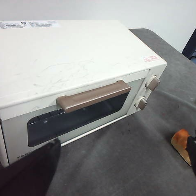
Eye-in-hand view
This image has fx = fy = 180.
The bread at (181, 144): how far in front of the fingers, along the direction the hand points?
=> Around 33.3 centimetres
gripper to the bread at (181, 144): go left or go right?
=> Right
